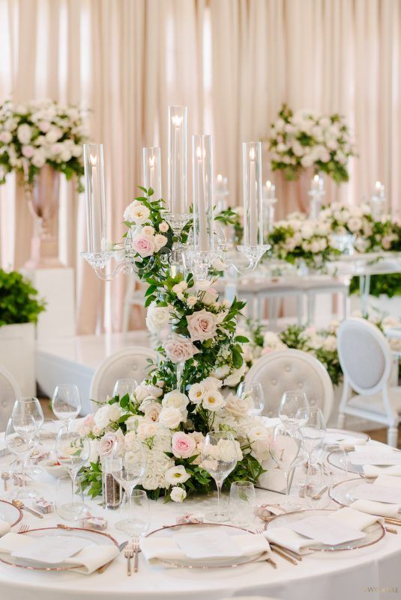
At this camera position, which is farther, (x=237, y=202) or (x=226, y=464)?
(x=237, y=202)

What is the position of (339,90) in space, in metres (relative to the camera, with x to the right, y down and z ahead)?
(1.53, -2.32, 9.22)

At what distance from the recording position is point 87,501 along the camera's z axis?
2303mm

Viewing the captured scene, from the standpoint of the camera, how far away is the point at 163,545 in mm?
1906

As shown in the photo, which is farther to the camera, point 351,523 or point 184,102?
point 184,102

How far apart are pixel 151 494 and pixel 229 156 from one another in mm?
6412

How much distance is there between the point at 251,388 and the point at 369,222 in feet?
13.3

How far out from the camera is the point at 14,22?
23.5ft

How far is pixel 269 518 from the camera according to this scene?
7.01 ft

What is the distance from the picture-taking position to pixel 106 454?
228cm

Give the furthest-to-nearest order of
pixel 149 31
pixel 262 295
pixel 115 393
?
pixel 149 31, pixel 262 295, pixel 115 393

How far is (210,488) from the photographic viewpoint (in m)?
2.38

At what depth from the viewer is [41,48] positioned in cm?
730

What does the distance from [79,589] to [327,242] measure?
4516 mm

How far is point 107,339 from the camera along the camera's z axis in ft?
24.0

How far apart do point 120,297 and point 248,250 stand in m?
5.54

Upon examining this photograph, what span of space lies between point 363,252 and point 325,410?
3.26 metres

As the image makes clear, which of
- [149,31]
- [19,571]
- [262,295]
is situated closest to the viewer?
[19,571]

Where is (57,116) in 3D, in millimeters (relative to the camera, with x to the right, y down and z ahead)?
(-1146, -1473, 6672)

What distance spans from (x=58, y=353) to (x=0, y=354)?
0.53m

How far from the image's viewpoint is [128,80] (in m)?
7.75

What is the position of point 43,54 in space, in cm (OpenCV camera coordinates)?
(-138, -215, 730)

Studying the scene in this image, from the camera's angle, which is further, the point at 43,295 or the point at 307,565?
the point at 43,295
